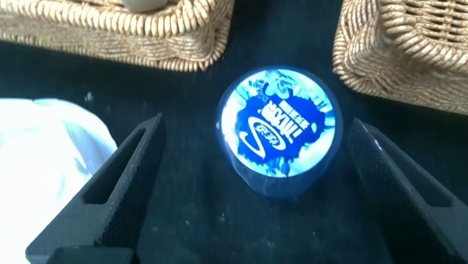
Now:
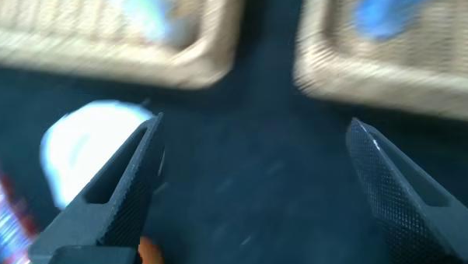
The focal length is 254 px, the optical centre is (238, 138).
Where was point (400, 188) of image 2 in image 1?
on the gripper
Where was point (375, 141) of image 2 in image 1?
on the gripper
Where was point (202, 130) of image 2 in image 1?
[186, 139]
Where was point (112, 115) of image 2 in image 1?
[33, 118]
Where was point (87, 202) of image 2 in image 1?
on the gripper
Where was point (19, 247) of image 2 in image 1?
out of view
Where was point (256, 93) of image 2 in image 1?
hidden
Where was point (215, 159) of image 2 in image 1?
[207, 183]
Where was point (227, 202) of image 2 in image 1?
[225, 246]
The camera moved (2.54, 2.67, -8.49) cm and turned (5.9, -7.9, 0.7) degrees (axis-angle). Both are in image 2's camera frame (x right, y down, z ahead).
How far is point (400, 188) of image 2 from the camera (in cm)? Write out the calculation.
In image 1: it moves with the camera, so can't triangulate
Depth by eye ≈ 8.2 cm
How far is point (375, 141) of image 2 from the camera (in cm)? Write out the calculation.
In image 1: it moves with the camera, so can't triangulate
Depth by eye ≈ 10.2 cm
